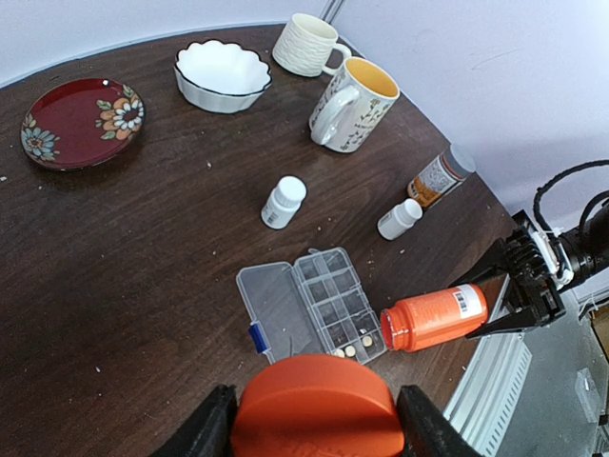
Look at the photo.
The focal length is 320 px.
Input: Tallying items from right to left across the image, does the small white bottle near (x=286, y=197) get tallied before the orange bottle near (x=423, y=321)?
Output: no
Input: To slip past the orange bottle near (x=423, y=321) without contact, should the gripper travel along the left or right part of the frame?
Output: left
Input: Using screen coordinates where y increases downward, is the dy needed to move a cursor from the small white bottle near (x=286, y=197) to the orange bottle near (x=423, y=321) negative or positive?
Output: positive
